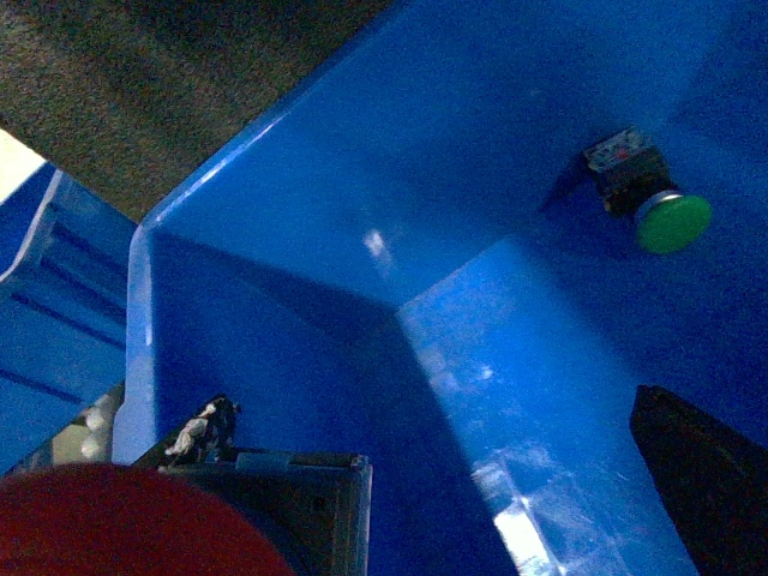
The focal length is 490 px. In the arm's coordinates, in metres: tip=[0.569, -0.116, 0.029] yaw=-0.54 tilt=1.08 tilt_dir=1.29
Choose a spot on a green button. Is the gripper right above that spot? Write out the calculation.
Green button: pixel (678, 221)
Spot straight below the gripper: (576, 486)
Error right in the image: about 0.077 m
Error up in the image: about 0.121 m
Image right, in the arm's axes = (cos(yaw), sin(yaw)) = (cos(-0.54), sin(-0.54)) = (0.858, -0.514)
Image up, in the arm's axes = (-sin(yaw), cos(yaw)) = (0.514, 0.858)
Move = error right * image right + error up * image up = 0.077 * (0.858, -0.514) + 0.121 * (0.514, 0.858) = (0.128, 0.064) m
Target = tip + move = (0.569, -0.116) + (0.128, 0.064) = (0.697, -0.052) m
Length of the move = sqrt(0.128^2 + 0.064^2) = 0.143 m
Lined up (within 0.02 m)? 0.143 >= 0.02, so no
